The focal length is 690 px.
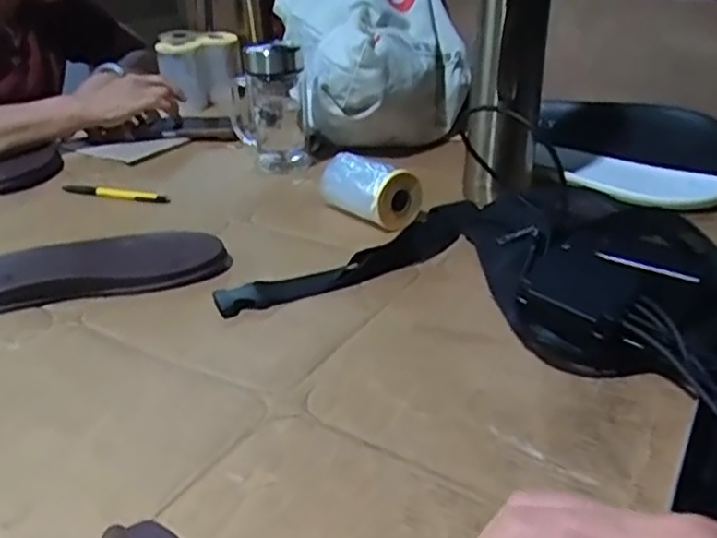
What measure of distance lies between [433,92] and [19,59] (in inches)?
25.38

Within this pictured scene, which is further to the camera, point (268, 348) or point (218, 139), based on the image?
point (218, 139)

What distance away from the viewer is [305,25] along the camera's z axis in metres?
1.01

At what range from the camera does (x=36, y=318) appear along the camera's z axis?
61.2 centimetres

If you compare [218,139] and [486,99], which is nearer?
[486,99]

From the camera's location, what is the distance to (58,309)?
62.8 cm

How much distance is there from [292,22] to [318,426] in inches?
29.10

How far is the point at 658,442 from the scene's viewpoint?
1.533 ft

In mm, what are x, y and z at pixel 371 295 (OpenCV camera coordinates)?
(12, 24, 622)

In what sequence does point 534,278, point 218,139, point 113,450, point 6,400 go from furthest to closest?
point 218,139
point 534,278
point 6,400
point 113,450

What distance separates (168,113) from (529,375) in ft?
2.29

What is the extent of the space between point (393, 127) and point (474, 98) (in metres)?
0.18

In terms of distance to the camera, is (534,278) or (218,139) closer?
(534,278)

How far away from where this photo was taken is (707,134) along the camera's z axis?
0.90m

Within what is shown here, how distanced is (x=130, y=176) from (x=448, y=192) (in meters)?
0.41

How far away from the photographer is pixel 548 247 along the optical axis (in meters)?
0.60

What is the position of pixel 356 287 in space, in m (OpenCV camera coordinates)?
(-0.002, 0.017, 0.636)

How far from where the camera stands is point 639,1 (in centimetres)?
86.3

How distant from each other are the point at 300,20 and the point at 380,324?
610mm

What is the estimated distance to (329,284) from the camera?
25.84 inches

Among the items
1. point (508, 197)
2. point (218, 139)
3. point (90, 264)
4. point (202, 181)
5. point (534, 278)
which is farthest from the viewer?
point (218, 139)

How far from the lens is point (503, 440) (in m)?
0.47

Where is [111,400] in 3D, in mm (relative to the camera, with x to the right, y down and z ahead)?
(-183, 97, 511)
